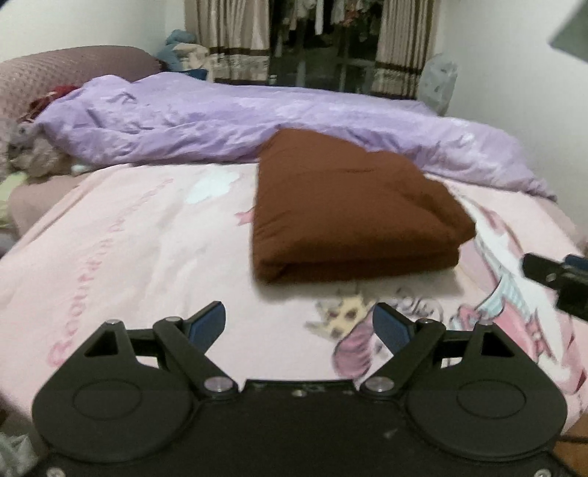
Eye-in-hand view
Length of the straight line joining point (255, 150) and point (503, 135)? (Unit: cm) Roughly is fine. 92 cm
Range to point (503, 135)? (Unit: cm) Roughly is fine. 79 cm
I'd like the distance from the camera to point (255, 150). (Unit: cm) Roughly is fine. 61 cm
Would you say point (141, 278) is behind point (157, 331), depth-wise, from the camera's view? Yes
